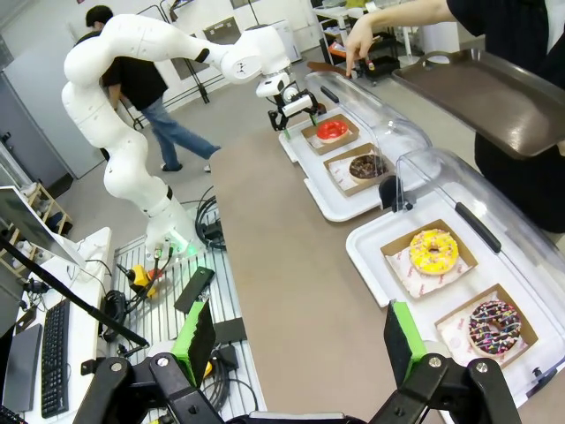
Report the depth value at the point at (357, 199). [m] Tell me briefly. -> The point at (357, 199) sits about 0.719 m away.
distance from camera to the point at (314, 49) in m? Tell me briefly. -> It's about 4.041 m away.
whats closer to the camera the point at (114, 52) or the point at (382, 340)
Tell me briefly. -> The point at (382, 340), I think.
Length of the straight line joining the point at (222, 374) and the point at (427, 382) in m? Tell me briefly. -> Looks like 0.709 m.
Depth estimate for the point at (427, 382), please. [m] Tell me briefly. -> 0.077 m.
Distance, the point at (243, 98) to the point at (114, 52) in m? Tell me briefly. -> My estimate is 3.080 m.
